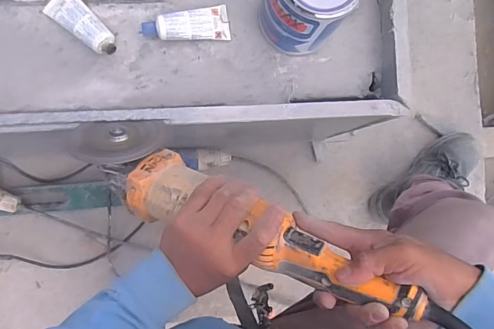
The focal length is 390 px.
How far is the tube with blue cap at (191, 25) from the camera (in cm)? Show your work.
Edge pixels: (141, 25), (229, 25)
Actual span ~ 11.3 cm
Span in pixels = 229 - 141 = 88 px
Depth = focal length * actual span / span in pixels = 390 * 11.3 / 88 = 50.1 cm
